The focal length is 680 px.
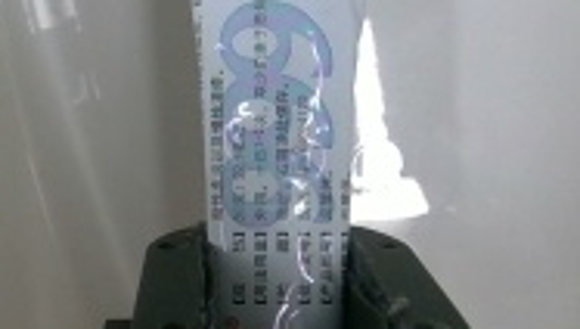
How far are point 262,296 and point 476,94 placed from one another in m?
0.089

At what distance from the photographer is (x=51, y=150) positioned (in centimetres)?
14.7

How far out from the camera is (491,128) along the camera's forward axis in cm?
16.1

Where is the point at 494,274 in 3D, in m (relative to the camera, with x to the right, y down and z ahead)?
(0.050, 0.027, 0.168)

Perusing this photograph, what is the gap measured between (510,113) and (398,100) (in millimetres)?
26

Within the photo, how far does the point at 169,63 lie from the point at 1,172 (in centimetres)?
4.5

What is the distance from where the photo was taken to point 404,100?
0.157m

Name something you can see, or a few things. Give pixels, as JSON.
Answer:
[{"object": "white tube", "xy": [277, 156]}]

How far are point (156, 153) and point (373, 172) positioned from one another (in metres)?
0.050

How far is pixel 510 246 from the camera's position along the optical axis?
0.549 feet

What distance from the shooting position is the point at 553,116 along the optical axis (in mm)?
162

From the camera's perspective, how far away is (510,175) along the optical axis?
16.4 cm

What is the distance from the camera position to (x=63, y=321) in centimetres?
15.5

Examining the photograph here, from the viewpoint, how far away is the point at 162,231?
15.4 centimetres

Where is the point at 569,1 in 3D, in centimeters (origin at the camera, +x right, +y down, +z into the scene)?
(6.0, -3.5, 15.8)
